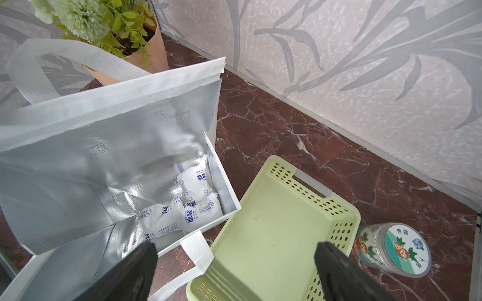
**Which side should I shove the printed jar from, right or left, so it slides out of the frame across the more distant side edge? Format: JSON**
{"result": "right"}

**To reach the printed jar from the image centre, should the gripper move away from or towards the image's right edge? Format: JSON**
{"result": "towards"}

